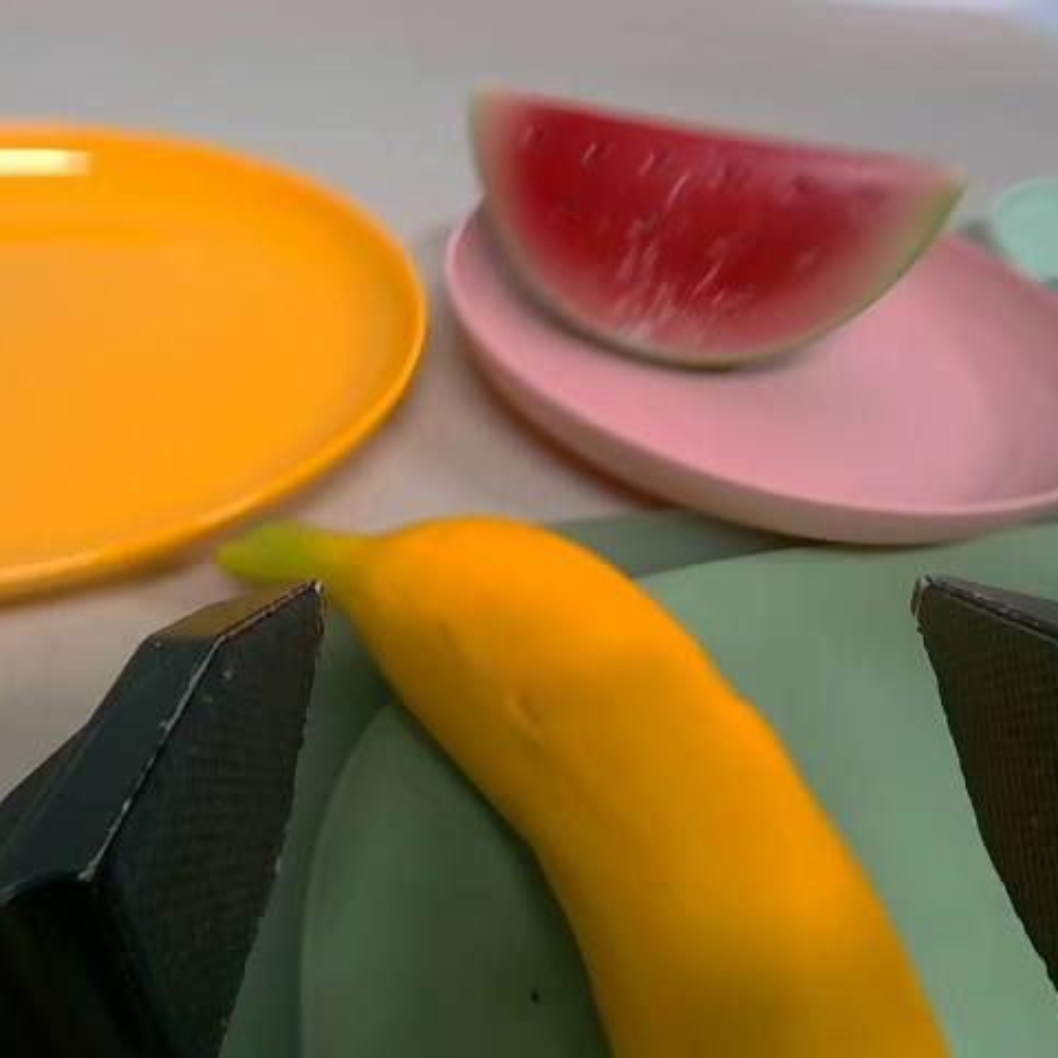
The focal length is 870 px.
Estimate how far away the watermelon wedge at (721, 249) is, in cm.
24.5
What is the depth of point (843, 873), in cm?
11.8
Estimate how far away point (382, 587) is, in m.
0.150
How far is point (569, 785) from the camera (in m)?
0.124
